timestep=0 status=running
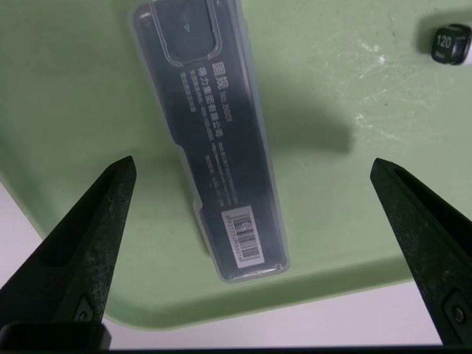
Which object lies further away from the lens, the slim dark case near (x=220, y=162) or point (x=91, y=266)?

the slim dark case near (x=220, y=162)

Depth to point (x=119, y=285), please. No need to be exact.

17 centimetres

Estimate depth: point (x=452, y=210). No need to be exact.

9 centimetres

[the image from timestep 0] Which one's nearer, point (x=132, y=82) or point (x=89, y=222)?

point (x=89, y=222)

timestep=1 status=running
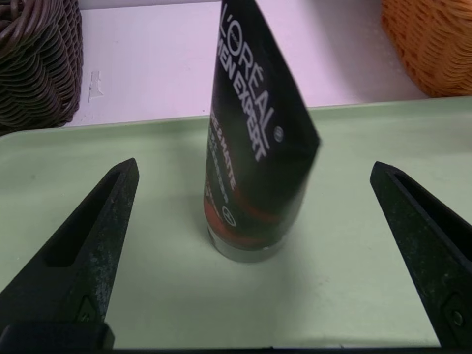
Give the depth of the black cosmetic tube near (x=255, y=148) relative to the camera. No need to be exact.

9 centimetres

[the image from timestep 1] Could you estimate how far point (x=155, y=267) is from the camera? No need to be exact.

18 centimetres

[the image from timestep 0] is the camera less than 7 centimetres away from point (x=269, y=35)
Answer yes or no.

no

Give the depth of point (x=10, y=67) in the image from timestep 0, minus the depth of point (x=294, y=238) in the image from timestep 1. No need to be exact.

-7 centimetres

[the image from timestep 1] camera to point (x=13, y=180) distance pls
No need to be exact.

20 centimetres

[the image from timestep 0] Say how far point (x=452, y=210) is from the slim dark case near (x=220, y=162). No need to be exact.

8 centimetres

